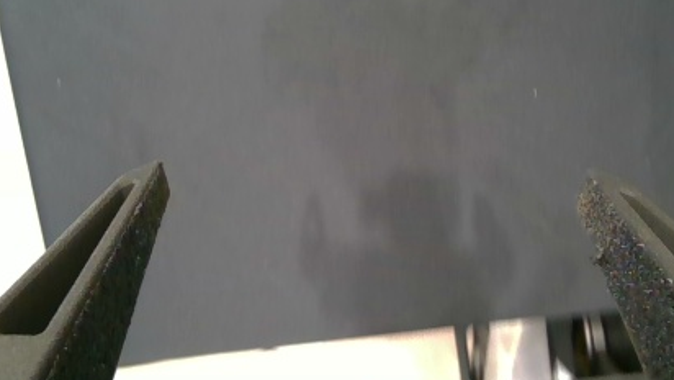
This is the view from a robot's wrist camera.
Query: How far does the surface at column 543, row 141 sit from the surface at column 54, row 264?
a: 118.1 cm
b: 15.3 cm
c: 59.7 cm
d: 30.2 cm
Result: d
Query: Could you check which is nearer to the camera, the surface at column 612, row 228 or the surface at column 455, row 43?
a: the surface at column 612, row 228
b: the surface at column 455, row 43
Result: a
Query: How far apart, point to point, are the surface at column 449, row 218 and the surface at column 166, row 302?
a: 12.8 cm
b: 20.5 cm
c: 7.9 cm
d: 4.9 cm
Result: b
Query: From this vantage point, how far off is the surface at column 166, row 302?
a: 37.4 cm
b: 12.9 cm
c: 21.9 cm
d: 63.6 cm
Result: a
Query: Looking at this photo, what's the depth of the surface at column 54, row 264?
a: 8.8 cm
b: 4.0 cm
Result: a
